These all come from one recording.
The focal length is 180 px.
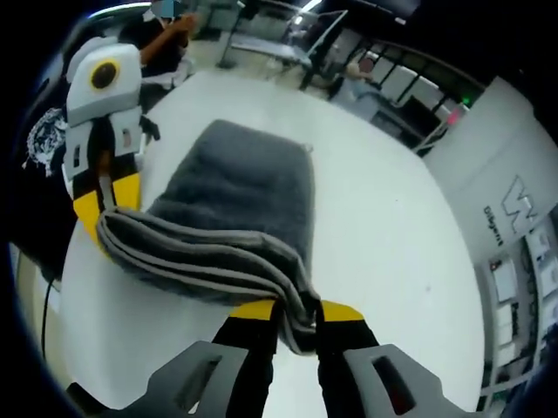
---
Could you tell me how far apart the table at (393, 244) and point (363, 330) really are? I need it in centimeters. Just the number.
28.9

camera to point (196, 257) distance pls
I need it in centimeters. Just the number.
11.1

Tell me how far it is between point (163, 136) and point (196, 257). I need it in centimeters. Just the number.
24.7

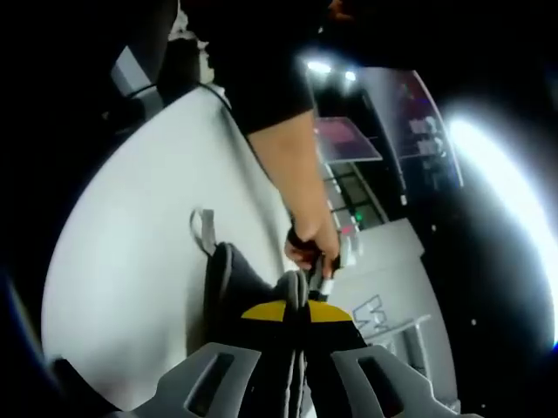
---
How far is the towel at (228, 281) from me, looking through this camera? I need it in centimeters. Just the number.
12.4

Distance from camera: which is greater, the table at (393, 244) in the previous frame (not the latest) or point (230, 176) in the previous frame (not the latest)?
table at (393, 244) in the previous frame (not the latest)

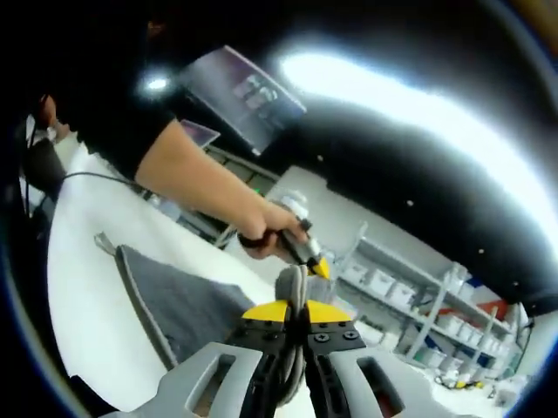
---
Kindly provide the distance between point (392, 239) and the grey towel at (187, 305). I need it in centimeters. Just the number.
358.9

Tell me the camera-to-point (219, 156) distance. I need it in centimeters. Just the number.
487.3

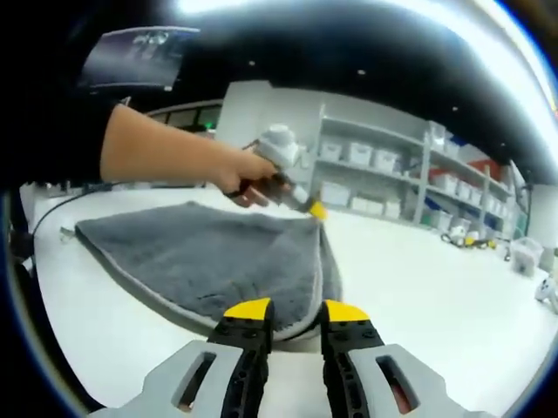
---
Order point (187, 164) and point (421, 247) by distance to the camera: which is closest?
point (187, 164)

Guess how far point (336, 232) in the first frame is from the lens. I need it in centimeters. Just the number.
26.6

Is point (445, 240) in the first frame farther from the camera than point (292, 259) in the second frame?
yes

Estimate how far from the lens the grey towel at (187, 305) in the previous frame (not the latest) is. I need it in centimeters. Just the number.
19.4

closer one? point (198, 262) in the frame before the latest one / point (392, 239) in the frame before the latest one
point (198, 262) in the frame before the latest one

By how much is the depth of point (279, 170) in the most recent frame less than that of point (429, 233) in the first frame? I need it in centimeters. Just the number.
10.5

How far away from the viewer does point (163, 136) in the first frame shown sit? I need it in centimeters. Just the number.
23.1

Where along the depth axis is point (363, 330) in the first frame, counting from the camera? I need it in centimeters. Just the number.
6.7

